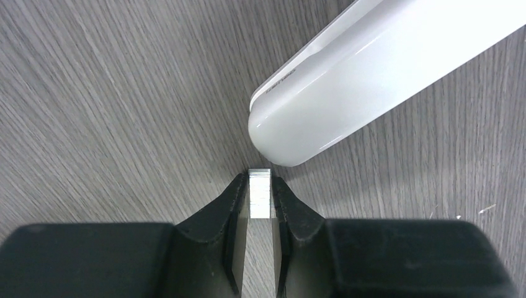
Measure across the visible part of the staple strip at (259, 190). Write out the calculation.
Actual span ≈ 3.1 cm
Edge pixels: (259, 168), (261, 219)
Apparent span = √((261 - 259)² + (219 - 168)²) = 51 px
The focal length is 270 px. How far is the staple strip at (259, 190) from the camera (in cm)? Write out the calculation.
Distance from the camera = focal length × actual span / apparent span = 270 × 3.1 / 51 = 16.4 cm
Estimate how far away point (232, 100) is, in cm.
13.1
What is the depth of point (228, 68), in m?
0.125
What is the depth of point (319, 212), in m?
0.164
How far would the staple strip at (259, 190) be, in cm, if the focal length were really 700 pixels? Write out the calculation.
Distance from the camera = focal length × actual span / apparent span = 700 × 3.1 / 51 = 42.5 cm
